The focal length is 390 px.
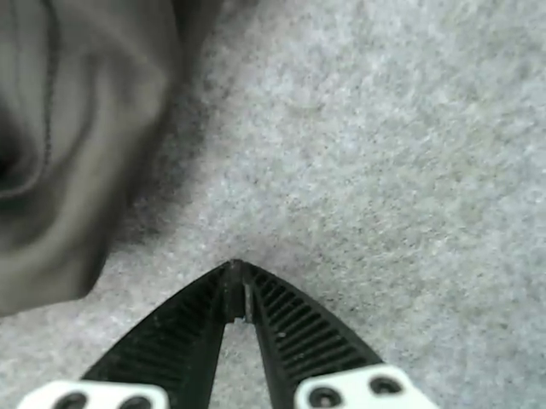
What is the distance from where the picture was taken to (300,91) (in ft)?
0.353

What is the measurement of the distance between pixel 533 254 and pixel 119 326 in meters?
0.134

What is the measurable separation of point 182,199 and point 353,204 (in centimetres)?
5.1

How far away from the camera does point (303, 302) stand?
0.101 m

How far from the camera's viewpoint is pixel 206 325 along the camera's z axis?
0.313ft

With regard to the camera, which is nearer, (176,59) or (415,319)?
(176,59)

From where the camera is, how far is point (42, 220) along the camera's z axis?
0.087 metres

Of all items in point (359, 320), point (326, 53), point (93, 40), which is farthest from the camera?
point (359, 320)

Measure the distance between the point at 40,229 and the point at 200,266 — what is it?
4.7cm

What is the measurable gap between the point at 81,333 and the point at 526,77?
154 mm

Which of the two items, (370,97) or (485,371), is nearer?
(370,97)

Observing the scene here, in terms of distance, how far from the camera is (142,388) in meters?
0.071

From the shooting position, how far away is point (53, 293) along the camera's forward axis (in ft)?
0.300

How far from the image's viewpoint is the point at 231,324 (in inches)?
4.97

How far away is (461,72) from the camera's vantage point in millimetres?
108

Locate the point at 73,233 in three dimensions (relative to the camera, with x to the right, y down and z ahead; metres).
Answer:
(-0.042, 0.007, 0.086)

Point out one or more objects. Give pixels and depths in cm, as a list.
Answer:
- dark olive garment [69,128]: 8.2 cm

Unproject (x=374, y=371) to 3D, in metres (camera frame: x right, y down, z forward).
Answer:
(0.021, 0.033, 0.075)
